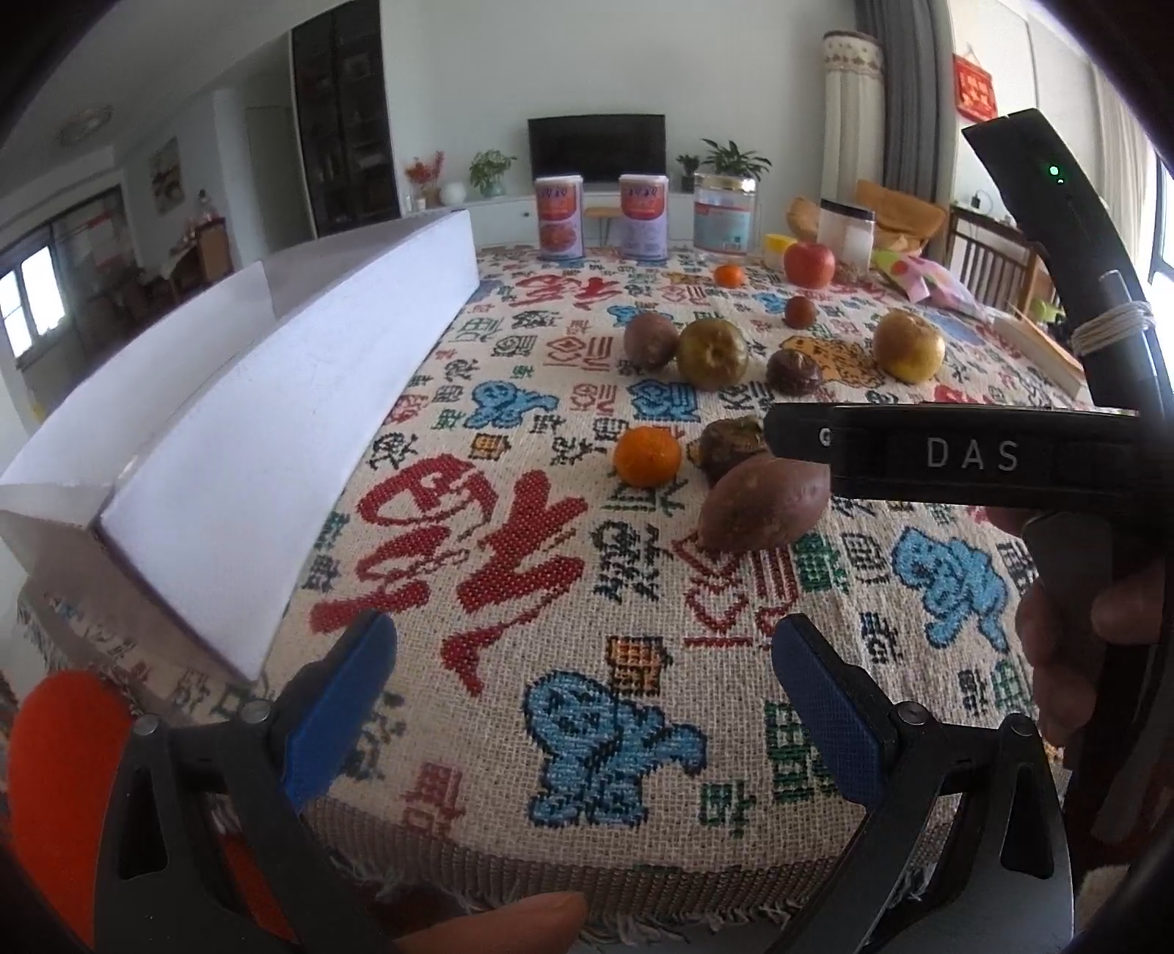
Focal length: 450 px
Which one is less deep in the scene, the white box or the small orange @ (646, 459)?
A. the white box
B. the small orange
A.
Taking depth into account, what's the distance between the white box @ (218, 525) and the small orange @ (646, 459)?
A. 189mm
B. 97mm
A.
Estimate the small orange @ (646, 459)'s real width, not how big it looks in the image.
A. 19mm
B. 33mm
B.
